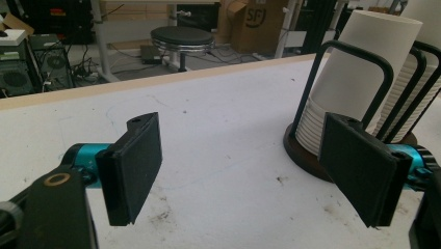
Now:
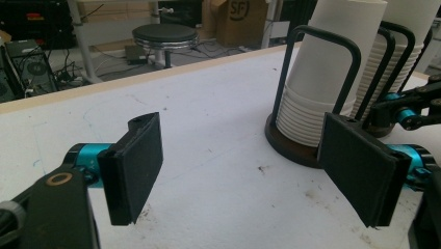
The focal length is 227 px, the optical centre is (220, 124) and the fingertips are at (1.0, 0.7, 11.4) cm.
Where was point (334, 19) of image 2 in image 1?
[366, 36]
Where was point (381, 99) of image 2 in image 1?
[405, 117]
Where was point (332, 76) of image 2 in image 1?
[359, 92]
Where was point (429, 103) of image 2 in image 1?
out of view
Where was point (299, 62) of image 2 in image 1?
[325, 76]
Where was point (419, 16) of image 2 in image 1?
out of view
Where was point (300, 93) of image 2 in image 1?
[323, 107]
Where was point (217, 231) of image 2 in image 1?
[236, 239]
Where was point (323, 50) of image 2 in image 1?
[352, 66]
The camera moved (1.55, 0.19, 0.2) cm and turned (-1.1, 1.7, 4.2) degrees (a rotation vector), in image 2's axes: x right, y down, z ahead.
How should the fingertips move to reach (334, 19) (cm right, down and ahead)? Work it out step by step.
Same point in image 1: (366, 36)
Lens distortion: small
Corrected for the turn = (366, 36) rotated by (1.1, -1.7, -4.2) degrees = (351, 22)
Shift in x = 351 − 334 = 17 px
Pixels from centre = 351 − 220 = 131 px
Depth = (focal length × move right − pixels from centre × move ahead) / shift = (227 × 1.55 − 131 × 0.2) / 17 = (351.85 − 26.2) / 17 = 325.65 / 17 = 19.2 cm
Right of the camera ≈ 9.8 cm
Down from the camera ≈ -9.0 cm
From the fingertips = (right, down, depth) − fingertips = (9.8, -9.0, 19.2) − (1.0, 0.7, 11.4) = (8.8, -9.7, 7.8) cm
If I closed now, would that point be between the fingertips? no
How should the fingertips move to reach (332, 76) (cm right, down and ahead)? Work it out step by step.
Same point in image 1: (359, 92)
Lens distortion: small
Corrected for the turn = (359, 92) rotated by (1.1, -1.7, -4.2) degrees = (348, 78)
Shift in x = 348 − 332 = 16 px
Pixels from centre = 348 − 220 = 128 px
Depth = (focal length × move right − pixels from centre × move ahead) / shift = (227 × 1.55 − 128 × 0.2) / 16 = (351.85 − 25.6) / 16 = 326.25 / 16 = 20.4 cm
Right of the camera = (x − centre x) × depth / focal length = (332 − 220) × 20.4 / 227 = 10.1 cm
Down from the camera = (y − centre y) × depth / focal length = (76 − 124) × 20.4 / 227 = -4.3 cm
From the fingertips = (right, down, depth) − fingertips = (10.1, -4.3, 20.4) − (1.0, 0.7, 11.4) = (9.1, -5.0, 9.0) cm
If I closed now, would that point be between the fingertips? no
